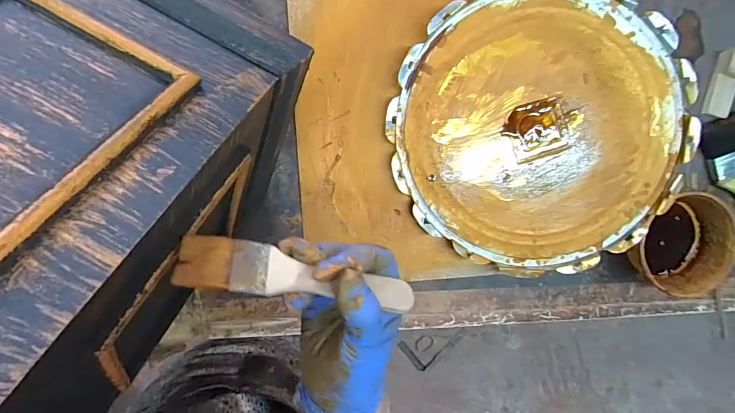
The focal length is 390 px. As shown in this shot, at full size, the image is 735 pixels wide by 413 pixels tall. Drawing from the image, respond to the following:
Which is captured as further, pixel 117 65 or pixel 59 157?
pixel 117 65

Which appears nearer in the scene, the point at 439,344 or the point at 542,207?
the point at 542,207

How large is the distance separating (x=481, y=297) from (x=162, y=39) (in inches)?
16.04

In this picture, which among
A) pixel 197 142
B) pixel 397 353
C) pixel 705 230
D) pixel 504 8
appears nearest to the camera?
pixel 197 142

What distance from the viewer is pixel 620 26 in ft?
1.321

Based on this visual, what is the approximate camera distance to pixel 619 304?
1.596 feet

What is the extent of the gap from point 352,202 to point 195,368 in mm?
349

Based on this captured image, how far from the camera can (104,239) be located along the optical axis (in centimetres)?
16.7

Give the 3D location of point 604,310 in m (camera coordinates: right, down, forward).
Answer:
(0.286, 0.124, 0.487)

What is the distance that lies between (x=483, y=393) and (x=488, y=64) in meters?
1.114

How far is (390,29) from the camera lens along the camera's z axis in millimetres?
425

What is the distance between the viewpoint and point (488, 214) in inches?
17.16

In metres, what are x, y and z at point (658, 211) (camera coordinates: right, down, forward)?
(0.306, 0.005, 0.422)

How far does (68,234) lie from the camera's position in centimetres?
16.3

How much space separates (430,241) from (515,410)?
40.66 inches

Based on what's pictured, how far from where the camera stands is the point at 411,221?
1.468 feet

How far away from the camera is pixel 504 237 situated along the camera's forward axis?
0.437 m

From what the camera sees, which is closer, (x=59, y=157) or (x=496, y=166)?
(x=59, y=157)

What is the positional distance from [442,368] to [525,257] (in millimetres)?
906

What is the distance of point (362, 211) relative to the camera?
0.442 m

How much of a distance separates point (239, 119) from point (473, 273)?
0.331 m

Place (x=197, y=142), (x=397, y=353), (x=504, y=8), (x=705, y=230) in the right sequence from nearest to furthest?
1. (x=197, y=142)
2. (x=504, y=8)
3. (x=705, y=230)
4. (x=397, y=353)

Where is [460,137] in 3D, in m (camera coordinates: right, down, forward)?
(0.100, -0.075, 0.424)
